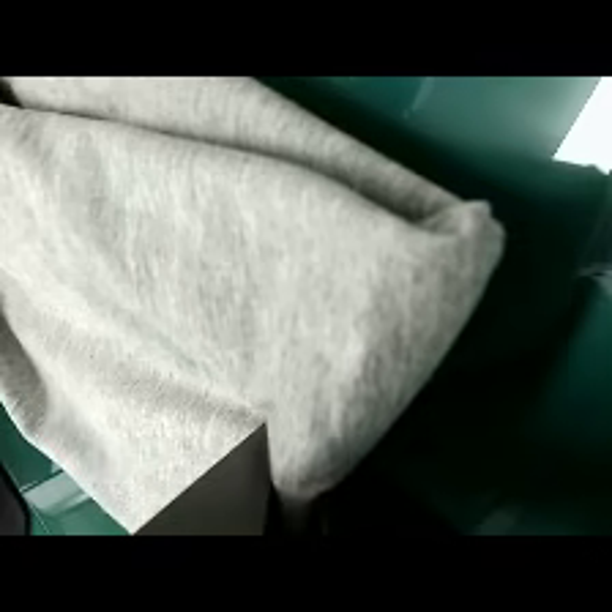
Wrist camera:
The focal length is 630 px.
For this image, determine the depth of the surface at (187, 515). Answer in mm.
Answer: 109mm
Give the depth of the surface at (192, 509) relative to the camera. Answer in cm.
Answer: 11cm
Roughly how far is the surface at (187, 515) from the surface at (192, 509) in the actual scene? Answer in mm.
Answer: 2mm
